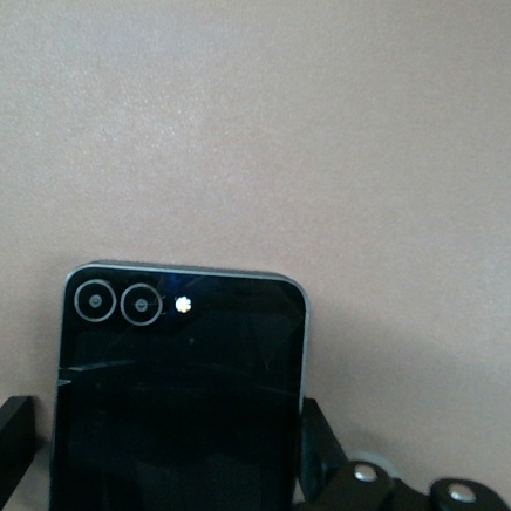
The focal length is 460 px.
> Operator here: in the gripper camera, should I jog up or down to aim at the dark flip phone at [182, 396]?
Looks like up.
